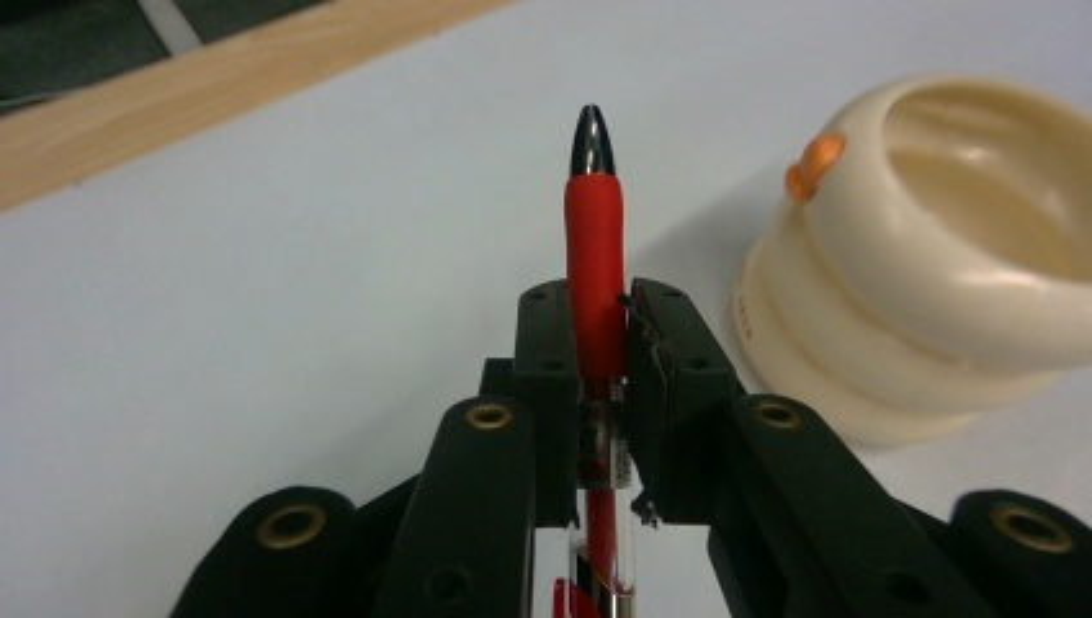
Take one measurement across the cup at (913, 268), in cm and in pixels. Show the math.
Physical span ≈ 12.3 cm
Edge pixels: (913, 78), (913, 441)
Span in the image = 441 − 78 = 363 px
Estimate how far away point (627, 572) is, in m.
0.086
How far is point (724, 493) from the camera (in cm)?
7.3
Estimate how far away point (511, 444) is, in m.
0.064
